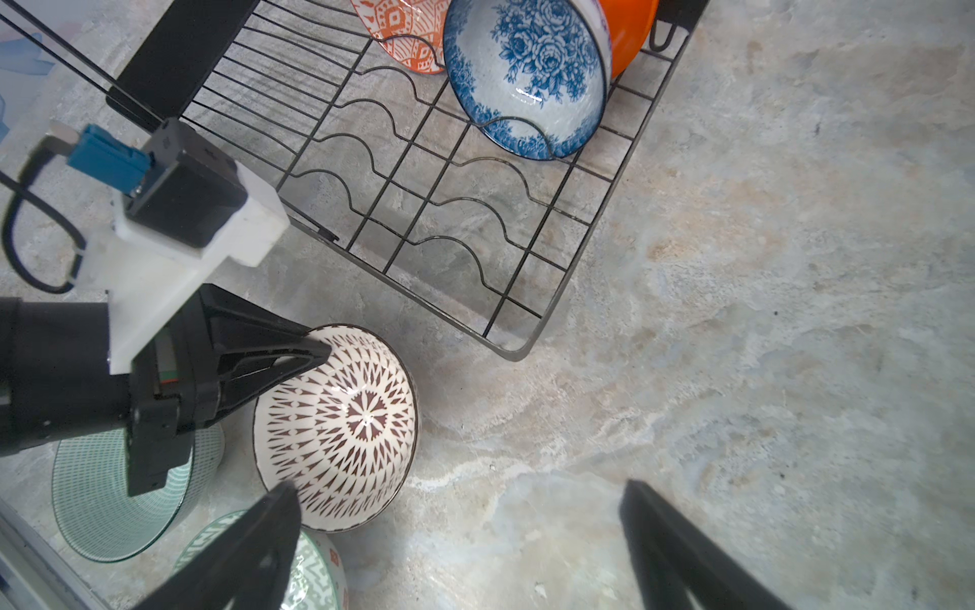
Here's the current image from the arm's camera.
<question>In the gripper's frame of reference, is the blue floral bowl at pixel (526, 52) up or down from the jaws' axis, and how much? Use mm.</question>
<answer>For the arm to point straight at the blue floral bowl at pixel (526, 52), its up/down shift in the gripper's frame is 131 millimeters up.</answer>
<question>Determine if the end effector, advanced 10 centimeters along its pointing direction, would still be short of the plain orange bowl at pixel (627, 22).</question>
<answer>yes</answer>
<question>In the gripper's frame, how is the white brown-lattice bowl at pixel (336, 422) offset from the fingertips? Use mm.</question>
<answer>Go 89 millimeters left, 96 millimeters down and 126 millimeters forward.</answer>
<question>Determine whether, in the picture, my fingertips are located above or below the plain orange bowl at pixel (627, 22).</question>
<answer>In the picture, the fingertips are below the plain orange bowl at pixel (627, 22).</answer>
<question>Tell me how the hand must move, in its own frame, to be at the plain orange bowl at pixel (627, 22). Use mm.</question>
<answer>The TCP reaches the plain orange bowl at pixel (627, 22) after a tool-frame translation of 115 millimeters right, 144 millimeters up and 221 millimeters forward.</answer>
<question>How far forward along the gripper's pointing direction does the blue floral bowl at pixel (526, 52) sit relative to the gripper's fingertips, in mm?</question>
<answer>I'd say 244 millimeters.</answer>
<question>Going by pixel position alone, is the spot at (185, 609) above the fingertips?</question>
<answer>No.</answer>
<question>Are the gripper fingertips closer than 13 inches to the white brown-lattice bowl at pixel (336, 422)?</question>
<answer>yes</answer>
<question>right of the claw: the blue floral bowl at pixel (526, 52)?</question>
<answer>yes</answer>
